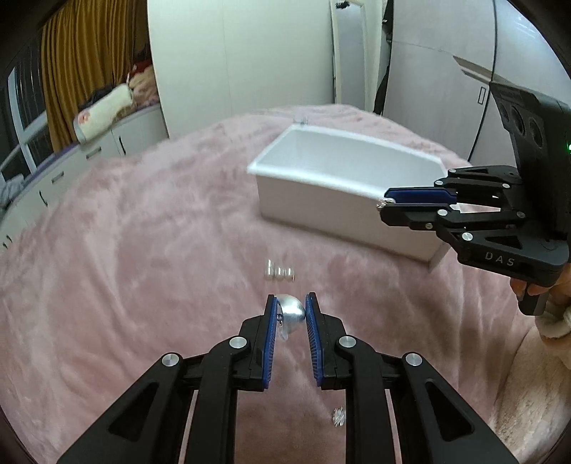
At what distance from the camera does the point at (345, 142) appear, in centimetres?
35.7 cm

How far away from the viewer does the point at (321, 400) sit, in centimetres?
17.7 cm

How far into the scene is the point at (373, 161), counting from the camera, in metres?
0.363 m

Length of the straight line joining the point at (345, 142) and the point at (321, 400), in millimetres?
393 mm

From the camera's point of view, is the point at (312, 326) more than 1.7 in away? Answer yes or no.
yes

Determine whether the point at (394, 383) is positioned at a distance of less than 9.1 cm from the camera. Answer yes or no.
yes

